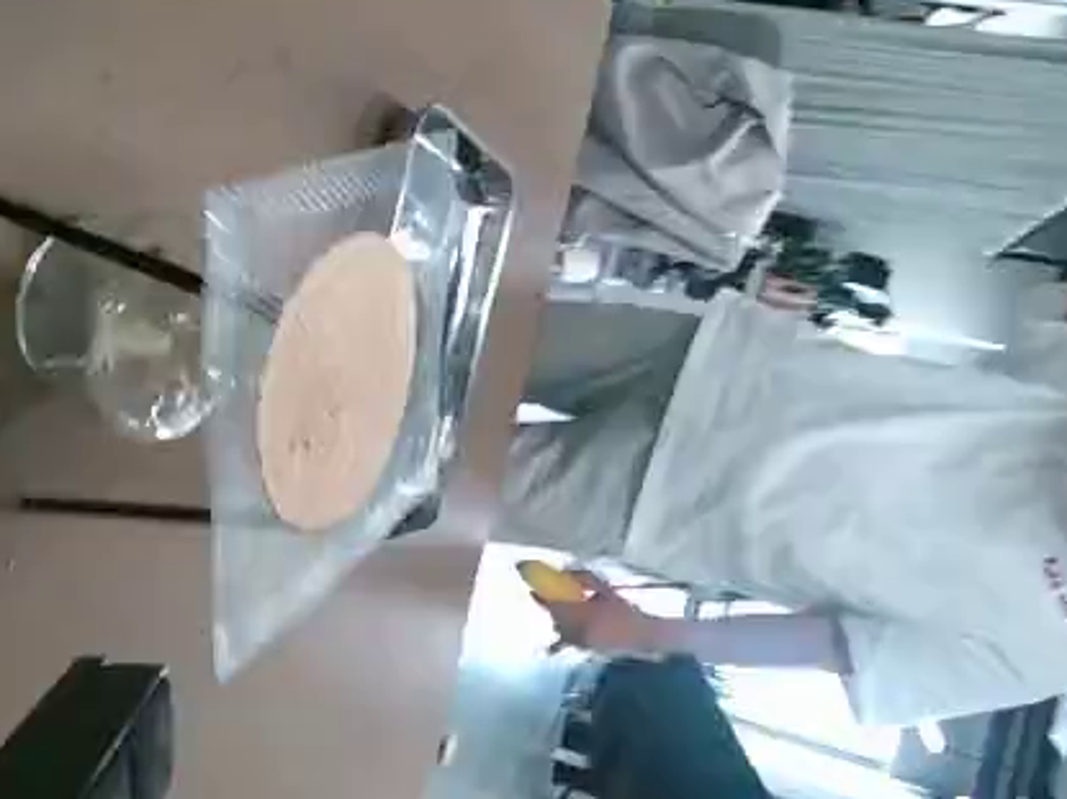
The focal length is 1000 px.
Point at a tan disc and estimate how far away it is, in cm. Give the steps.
Pixel: (335, 381)
Endpoints: (299, 528), (373, 234)
Span in the image = sqrt((373 - 299)^2 + (528 - 234)^2) = 303 px
Physical span: about 8.2 cm
Depth = focal length * physical span / span in the image = 1000 * 8.2 / 303 = 27.1 cm
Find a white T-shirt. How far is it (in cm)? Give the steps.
Pixel: (906, 497)
Endpoints: (867, 719), (897, 361)
Span in the image = sqrt((897 - 867)^2 + (719 - 361)^2) = 359 px
Physical span: about 46.1 cm
Depth = focal length * physical span / span in the image = 1000 * 46.1 / 359 = 128.4 cm
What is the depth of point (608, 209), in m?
1.833
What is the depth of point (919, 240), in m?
6.909
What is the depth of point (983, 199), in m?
6.037
